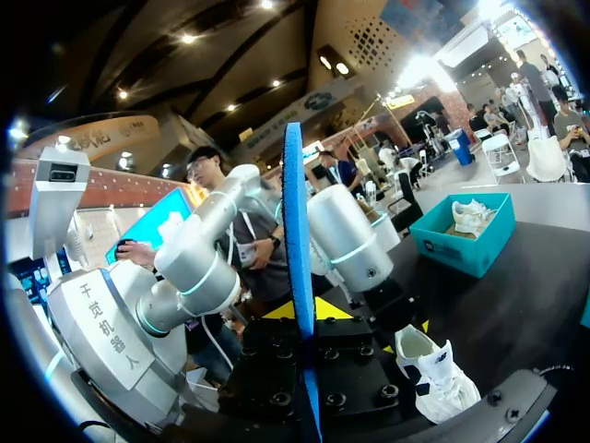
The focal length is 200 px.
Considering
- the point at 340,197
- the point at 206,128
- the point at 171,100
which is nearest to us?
the point at 340,197

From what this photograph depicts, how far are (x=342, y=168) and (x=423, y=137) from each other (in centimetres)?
486.6

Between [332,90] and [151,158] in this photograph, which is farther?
[332,90]

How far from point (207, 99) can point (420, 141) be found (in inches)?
271.34

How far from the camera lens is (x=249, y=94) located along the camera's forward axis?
16.553ft

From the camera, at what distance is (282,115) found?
240.37 inches

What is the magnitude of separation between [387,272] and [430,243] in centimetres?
44.8

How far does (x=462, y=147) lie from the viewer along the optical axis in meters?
3.203

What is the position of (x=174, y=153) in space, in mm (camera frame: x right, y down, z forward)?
(-3244, -1780, 3645)

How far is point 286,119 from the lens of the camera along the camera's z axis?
612.8 centimetres

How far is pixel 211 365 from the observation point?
838 mm

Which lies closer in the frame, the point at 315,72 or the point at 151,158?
the point at 151,158

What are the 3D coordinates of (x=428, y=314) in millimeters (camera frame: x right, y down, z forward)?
(355, 258, 454)

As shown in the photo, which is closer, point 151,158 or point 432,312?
point 432,312

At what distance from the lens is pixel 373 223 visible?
147.6 centimetres

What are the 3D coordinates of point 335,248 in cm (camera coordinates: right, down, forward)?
(4.4, 3.5, 31.6)

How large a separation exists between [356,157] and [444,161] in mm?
3103

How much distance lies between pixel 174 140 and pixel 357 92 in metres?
5.817

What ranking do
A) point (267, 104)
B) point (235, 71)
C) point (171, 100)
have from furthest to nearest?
1. point (267, 104)
2. point (235, 71)
3. point (171, 100)

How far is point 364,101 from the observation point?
17.822 ft

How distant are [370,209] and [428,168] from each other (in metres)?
4.190

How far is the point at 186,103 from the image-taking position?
3.862 metres

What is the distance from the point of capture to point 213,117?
505.7 cm
